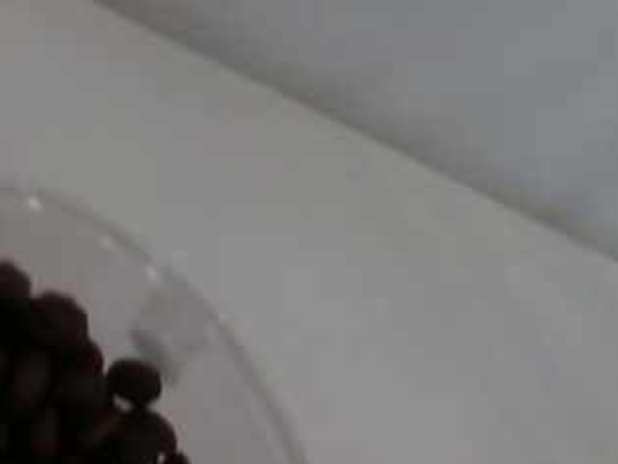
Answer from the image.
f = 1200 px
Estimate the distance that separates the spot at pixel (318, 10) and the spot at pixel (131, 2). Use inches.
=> 3.2 in
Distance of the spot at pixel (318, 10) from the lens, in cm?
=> 49.9 cm
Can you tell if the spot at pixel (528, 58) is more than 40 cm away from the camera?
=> yes
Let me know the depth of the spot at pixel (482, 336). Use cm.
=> 51.7 cm
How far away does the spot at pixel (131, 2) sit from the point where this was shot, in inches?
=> 18.2 in
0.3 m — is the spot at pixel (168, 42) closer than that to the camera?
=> no
